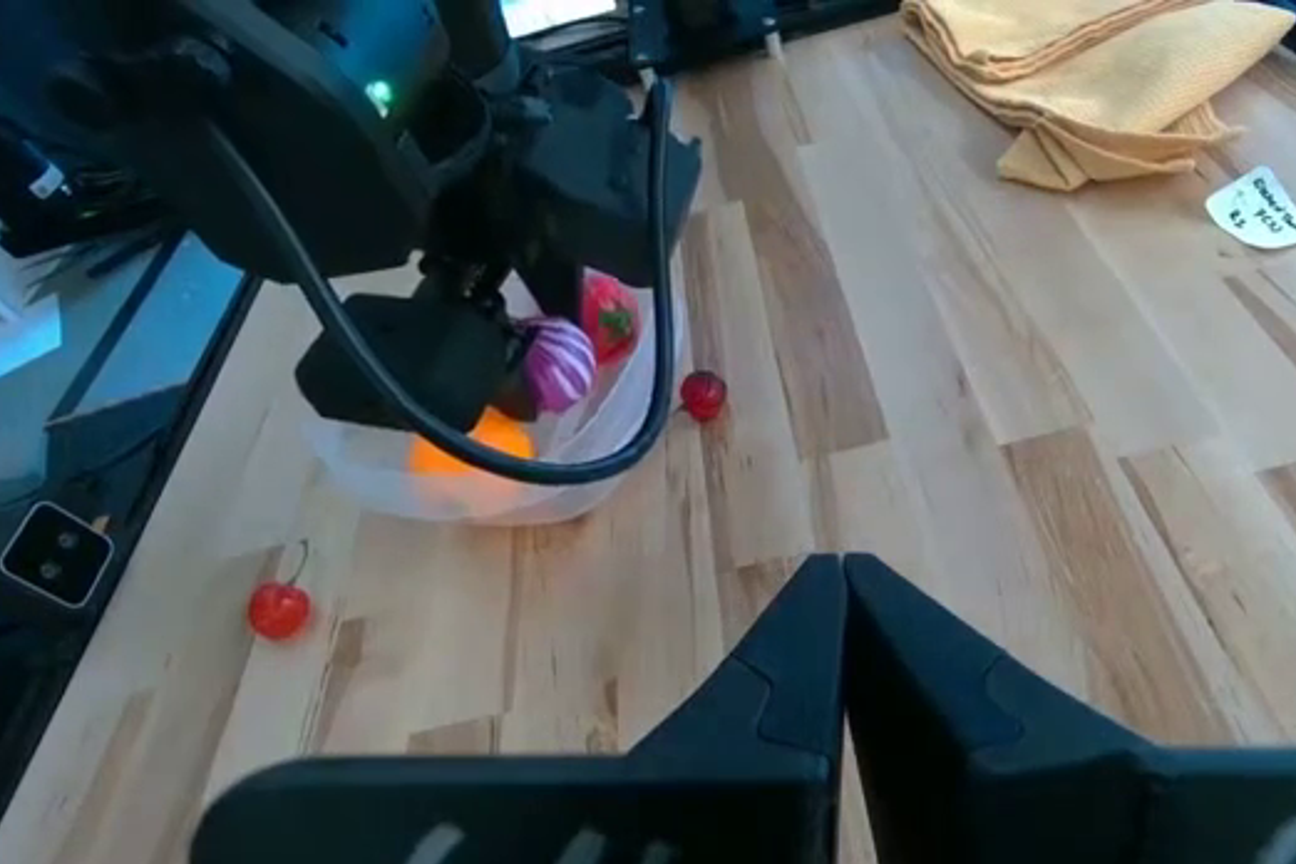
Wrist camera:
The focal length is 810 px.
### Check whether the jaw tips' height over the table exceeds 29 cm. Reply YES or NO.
NO

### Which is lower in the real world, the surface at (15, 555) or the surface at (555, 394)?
surface at (15, 555)

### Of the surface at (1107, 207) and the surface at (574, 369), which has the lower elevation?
surface at (1107, 207)

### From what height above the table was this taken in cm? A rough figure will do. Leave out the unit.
28

